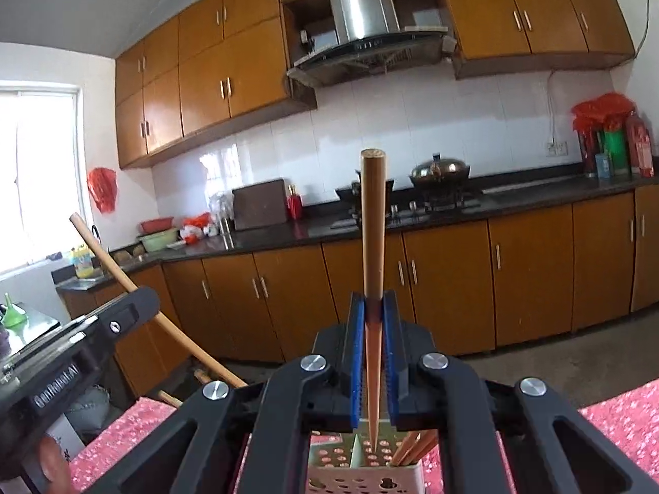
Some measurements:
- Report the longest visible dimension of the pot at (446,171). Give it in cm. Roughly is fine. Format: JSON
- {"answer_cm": 30}
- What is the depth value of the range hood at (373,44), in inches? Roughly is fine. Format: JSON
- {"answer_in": 55}
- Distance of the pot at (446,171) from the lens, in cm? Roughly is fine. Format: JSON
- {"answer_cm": 149}
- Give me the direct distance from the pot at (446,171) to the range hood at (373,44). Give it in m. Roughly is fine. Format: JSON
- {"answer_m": 0.73}
